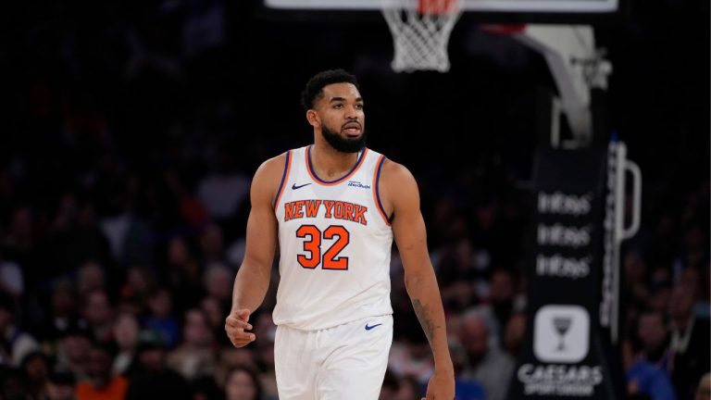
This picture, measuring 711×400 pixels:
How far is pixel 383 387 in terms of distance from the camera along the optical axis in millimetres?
19297

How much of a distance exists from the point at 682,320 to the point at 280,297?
8527 mm

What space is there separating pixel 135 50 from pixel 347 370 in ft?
62.9

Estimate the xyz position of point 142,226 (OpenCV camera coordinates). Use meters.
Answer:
(-2.12, 0.26, 26.14)

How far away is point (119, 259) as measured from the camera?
2562 centimetres

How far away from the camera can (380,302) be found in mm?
12039

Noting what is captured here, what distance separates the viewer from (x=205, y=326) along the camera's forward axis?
21.4 m

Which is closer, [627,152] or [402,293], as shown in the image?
[402,293]

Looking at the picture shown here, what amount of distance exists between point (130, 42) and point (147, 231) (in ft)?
15.6

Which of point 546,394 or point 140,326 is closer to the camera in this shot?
point 546,394

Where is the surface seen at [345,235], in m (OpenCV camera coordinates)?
(-0.04, 0.16, 11.90)

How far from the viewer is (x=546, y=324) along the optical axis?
1886 centimetres

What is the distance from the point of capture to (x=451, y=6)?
16.1m

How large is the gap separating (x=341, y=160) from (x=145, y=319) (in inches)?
428

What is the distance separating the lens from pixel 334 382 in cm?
1167

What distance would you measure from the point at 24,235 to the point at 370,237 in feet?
46.0

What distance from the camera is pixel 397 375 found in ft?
64.7

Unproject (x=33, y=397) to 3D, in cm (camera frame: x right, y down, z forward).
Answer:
(-239, 147, 1947)

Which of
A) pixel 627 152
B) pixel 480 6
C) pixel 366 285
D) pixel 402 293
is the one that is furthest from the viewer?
pixel 627 152

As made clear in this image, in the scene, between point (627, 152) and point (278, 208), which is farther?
point (627, 152)

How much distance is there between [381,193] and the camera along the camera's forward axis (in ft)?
39.3

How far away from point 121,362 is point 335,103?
9.38m

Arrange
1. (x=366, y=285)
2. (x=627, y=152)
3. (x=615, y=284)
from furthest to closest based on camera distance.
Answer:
1. (x=627, y=152)
2. (x=615, y=284)
3. (x=366, y=285)
